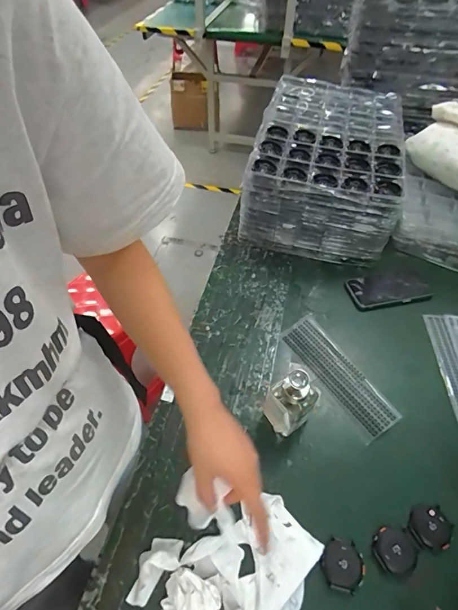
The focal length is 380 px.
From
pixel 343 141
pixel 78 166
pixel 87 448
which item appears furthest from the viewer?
pixel 343 141

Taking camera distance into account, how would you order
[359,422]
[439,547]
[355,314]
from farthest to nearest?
1. [355,314]
2. [359,422]
3. [439,547]

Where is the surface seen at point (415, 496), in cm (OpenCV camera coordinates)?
(25.2, 25.9, 51.0)

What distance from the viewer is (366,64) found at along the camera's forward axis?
1.017 meters

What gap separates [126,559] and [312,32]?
2341 mm

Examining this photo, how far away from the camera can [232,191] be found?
87.93 inches

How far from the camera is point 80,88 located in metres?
0.242

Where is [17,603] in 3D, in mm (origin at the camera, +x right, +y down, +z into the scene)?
(-215, 304, 384)

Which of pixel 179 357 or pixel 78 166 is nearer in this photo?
pixel 78 166

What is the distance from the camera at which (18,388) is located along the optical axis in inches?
10.91

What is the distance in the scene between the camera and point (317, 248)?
796 millimetres

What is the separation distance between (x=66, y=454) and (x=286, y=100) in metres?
0.926

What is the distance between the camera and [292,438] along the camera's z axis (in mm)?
566

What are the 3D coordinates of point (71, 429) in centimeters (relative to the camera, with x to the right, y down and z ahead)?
(-15.6, 12.3, 37.3)

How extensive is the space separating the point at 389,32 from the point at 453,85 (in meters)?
0.231

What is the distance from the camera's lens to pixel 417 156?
885mm

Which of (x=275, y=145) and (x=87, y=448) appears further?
(x=275, y=145)

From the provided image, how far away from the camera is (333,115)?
902mm

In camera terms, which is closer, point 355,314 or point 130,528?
point 130,528

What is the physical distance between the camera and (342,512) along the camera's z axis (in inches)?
19.50

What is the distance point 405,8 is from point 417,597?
3.907 ft

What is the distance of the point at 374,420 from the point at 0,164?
556 mm

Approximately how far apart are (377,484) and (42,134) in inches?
22.08
